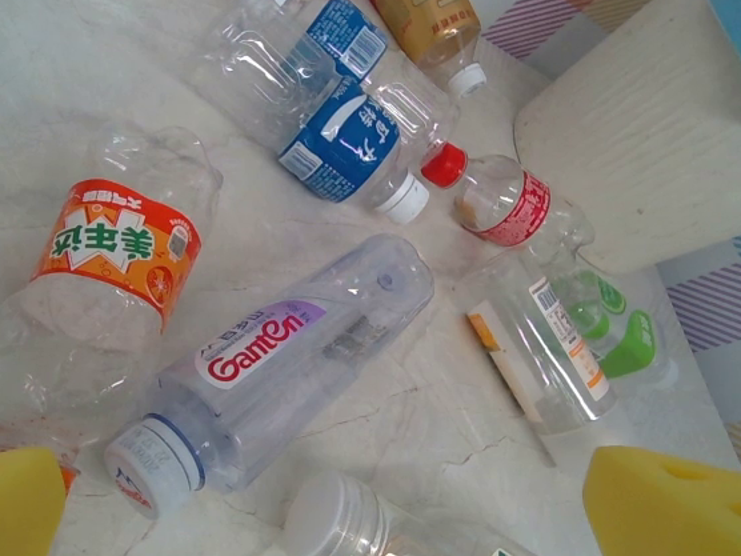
Is the orange-labelled bottle near column 113, row 256 left or right of the robot hand? Answer in JSON. -> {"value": "left"}
Which side would I find the white-capped bottle near column 353, row 530 on relative to my fingers, left or right? Answer in JSON. -> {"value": "right"}
How far in the gripper's pointing direction does the orange-labelled bottle near column 113, row 256 lie beyond the fingertips in centimeters? Answer in JSON. -> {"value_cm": 9.3}
